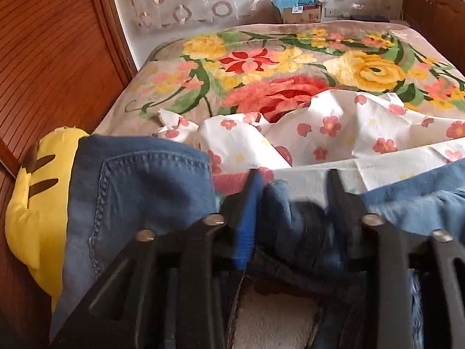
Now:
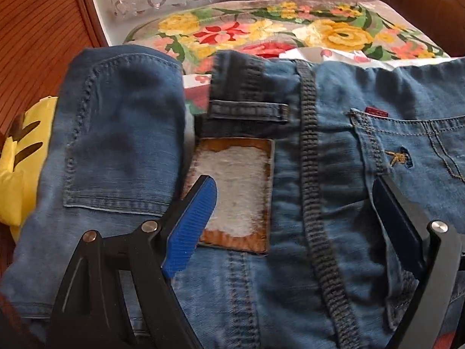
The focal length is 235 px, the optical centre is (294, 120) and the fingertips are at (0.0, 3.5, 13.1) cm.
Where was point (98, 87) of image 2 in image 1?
[114, 185]
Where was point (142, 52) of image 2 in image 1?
[161, 148]
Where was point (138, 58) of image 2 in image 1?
[157, 159]
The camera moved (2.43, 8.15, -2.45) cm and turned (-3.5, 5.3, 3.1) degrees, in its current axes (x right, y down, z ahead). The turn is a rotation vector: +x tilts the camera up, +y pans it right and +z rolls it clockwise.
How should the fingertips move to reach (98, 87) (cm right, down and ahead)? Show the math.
Same point in image 1: (114, 185)
Lens distortion: too large to triangulate
Depth ≈ 15.6 cm
Right of the camera ≈ -17.9 cm
Down from the camera ≈ -3.0 cm
From the fingertips = (right, down, depth) - fingertips = (-17.9, -3.0, 15.6) - (0.0, 3.5, 13.1) = (-17.9, -6.5, 2.5) cm
Between the fingers? no
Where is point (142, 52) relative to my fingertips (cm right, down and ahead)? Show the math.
Same point in image 1: (161, 148)
Lens distortion: too large to triangulate
Depth ≈ 17.7 cm
Right of the camera ≈ -14.2 cm
Down from the camera ≈ -6.4 cm
From the fingertips = (right, down, depth) - fingertips = (-14.2, -6.4, 17.7) - (0.0, 3.5, 13.1) = (-14.2, -9.9, 4.6) cm
Between the fingers? no
